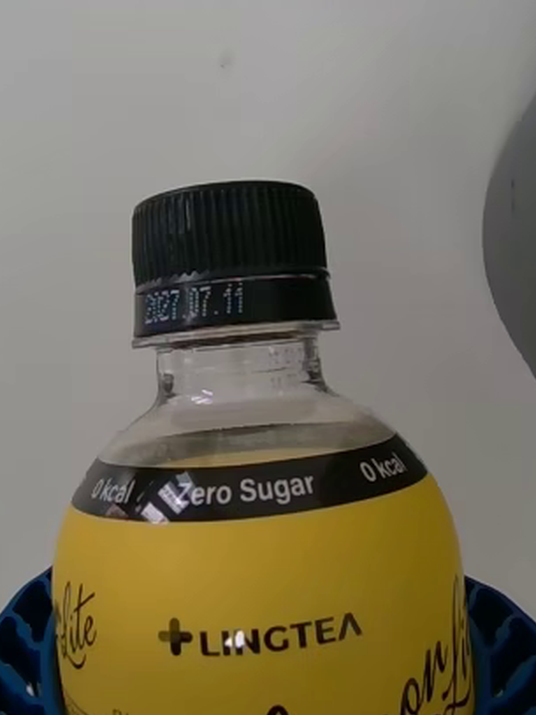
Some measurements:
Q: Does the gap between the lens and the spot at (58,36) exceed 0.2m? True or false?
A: True.
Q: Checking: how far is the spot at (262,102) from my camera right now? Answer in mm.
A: 255mm.
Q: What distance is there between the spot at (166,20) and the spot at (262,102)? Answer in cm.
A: 4.9cm.
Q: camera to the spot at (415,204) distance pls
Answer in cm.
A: 25.4cm.
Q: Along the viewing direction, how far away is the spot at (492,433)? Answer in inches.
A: 9.6in.
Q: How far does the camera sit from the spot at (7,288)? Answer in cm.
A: 24.1cm.
